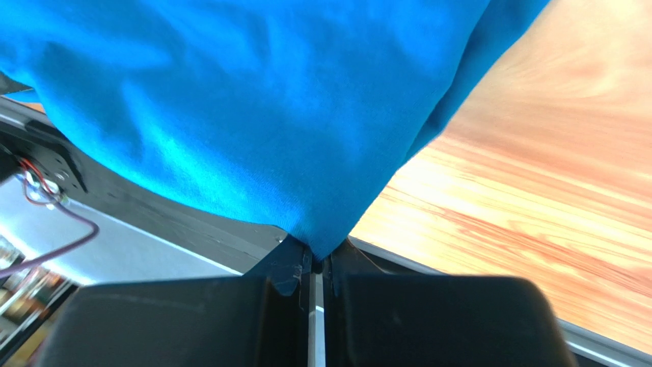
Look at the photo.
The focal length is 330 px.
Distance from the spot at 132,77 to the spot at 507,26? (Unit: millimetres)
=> 160
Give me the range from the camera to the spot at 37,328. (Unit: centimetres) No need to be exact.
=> 360
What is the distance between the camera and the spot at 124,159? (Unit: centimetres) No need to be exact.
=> 14
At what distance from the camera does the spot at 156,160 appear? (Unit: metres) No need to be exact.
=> 0.14
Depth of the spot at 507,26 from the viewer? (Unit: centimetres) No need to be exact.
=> 13
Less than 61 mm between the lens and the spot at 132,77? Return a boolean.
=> False
